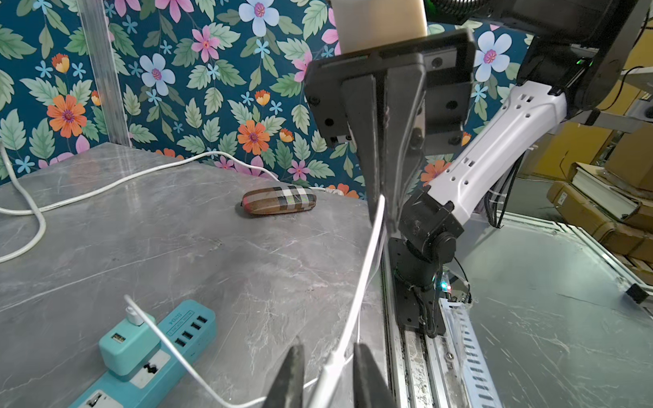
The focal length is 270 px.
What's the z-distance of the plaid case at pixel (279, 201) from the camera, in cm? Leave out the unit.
57
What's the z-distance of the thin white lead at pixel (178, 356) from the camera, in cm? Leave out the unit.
28
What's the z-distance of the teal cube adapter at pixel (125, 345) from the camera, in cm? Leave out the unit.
24
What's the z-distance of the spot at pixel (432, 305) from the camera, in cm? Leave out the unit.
42
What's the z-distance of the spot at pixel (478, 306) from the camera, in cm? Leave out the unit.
46
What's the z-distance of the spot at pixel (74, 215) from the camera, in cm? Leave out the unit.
48
